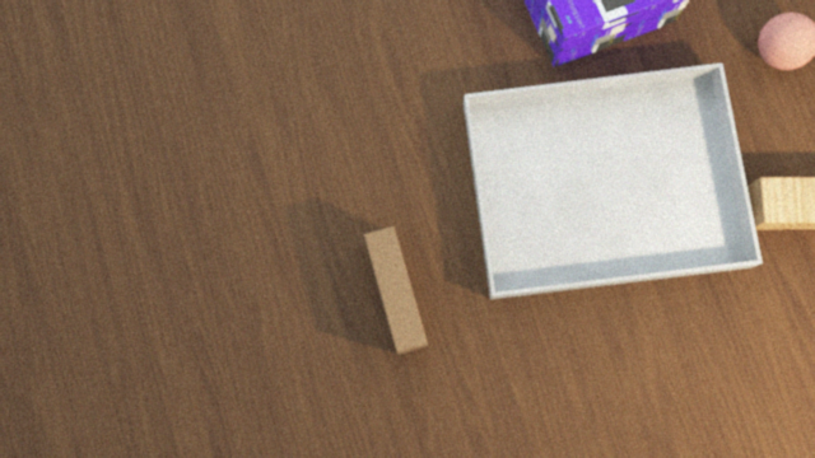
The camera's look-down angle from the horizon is 79 deg.
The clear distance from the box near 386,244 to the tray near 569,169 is 6cm.
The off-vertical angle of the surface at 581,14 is 90 deg.
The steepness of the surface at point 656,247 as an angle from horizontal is 0 deg.
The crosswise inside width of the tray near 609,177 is 15cm.
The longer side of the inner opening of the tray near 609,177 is 19cm.
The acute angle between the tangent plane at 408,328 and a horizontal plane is 0 deg.
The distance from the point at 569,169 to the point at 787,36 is 19cm.
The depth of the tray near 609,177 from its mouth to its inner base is 2cm.
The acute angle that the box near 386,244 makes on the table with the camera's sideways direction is 74 deg.
